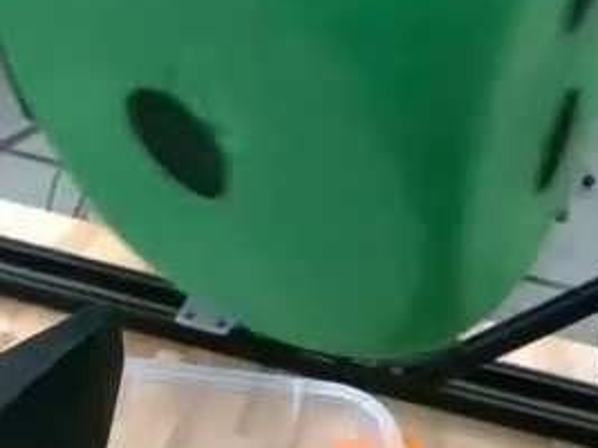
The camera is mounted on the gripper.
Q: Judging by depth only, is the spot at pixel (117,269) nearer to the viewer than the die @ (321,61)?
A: No.
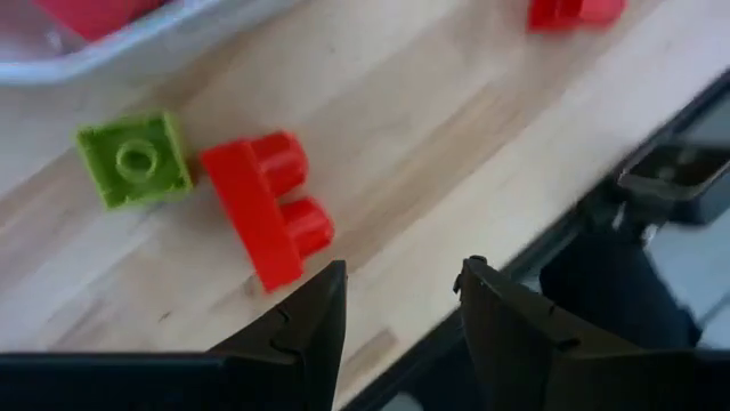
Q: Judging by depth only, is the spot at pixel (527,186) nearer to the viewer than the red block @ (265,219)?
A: No.
